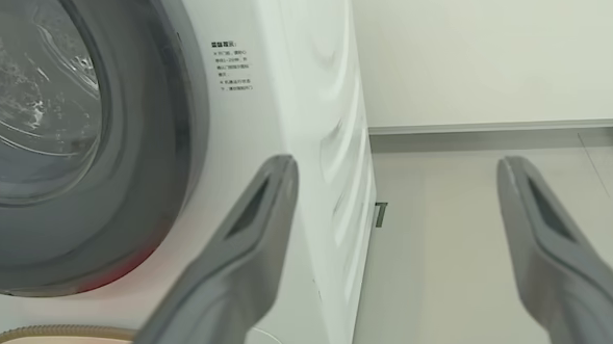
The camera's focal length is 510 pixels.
I need to know: is the point at [519, 14] over 45 inches from the camera? Return a boolean.
Answer:
False
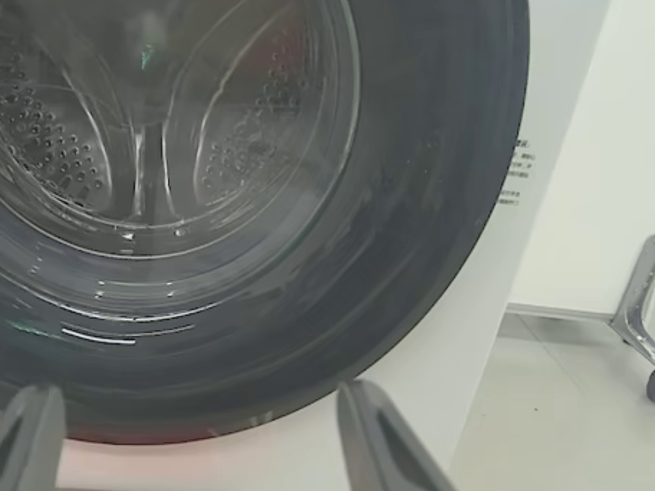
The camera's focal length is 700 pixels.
I need to know: is the point at [453, 141] over 10 inches from the camera? Return a boolean.
Answer:
True
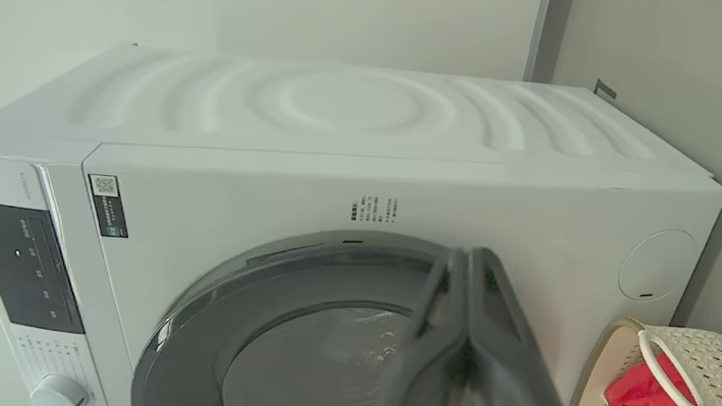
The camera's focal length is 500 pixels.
I need to know: is the point at [555, 25] over 93 inches from the camera? Return a boolean.
Answer:
False
